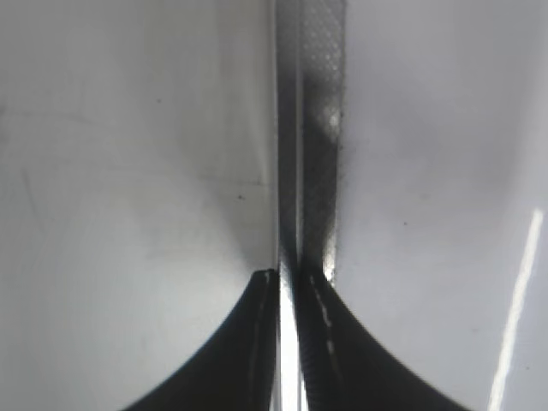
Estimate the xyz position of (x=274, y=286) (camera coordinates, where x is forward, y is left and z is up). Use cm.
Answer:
(10.7, 0.1, -2.4)

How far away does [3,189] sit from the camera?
0.346ft

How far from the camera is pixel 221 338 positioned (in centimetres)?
8.1

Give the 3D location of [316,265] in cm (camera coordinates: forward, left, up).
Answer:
(12.2, -1.2, -2.1)

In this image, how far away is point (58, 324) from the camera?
11.7 centimetres

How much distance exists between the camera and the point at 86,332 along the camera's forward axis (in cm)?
11.8

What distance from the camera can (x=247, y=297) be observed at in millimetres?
98

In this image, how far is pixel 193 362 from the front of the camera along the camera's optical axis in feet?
0.242

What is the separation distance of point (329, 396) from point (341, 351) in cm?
1.5

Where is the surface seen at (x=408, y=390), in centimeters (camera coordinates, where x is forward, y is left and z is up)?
(6.5, -2.0, -3.0)

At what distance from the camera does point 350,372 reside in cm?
7.0

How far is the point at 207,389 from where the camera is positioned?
66mm

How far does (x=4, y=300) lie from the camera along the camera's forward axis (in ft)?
0.378

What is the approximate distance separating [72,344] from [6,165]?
0.052m
